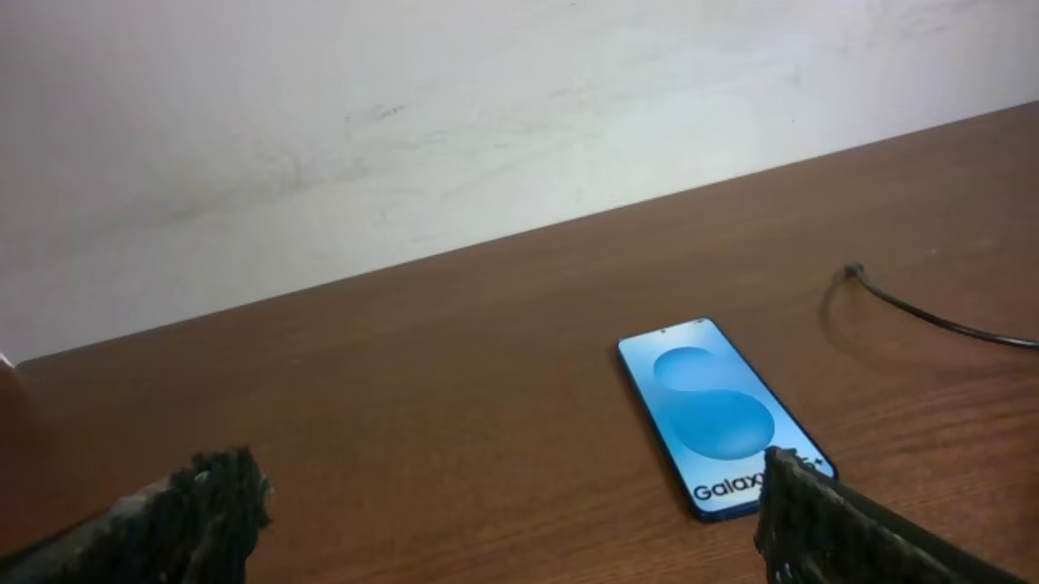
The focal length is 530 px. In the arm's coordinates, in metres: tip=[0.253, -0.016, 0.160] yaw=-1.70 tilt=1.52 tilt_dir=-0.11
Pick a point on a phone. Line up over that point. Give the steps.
Phone: at (719, 414)
Spot straight below the gripper: below the picture
Gap right in the picture ≈ 0.084 m
Gap up in the picture ≈ 0.172 m
Picture right, in the arm's axes = (cos(yaw), sin(yaw)) = (cos(-1.70), sin(-1.70)) = (-0.129, -0.992)
Picture up, in the arm's axes = (-sin(yaw), cos(yaw)) = (0.992, -0.129)
Move = gap right * picture right + gap up * picture up = 0.084 * (-0.129, -0.992) + 0.172 * (0.992, -0.129) = (0.160, -0.106) m
Goal = tip + move = (0.253, -0.016) + (0.160, -0.106) = (0.413, -0.122) m
Length of the move = sqrt(0.160^2 + (-0.106)^2) = 0.192 m
Lined up before moving (within 0.02 m)? 0.192 >= 0.02, so no
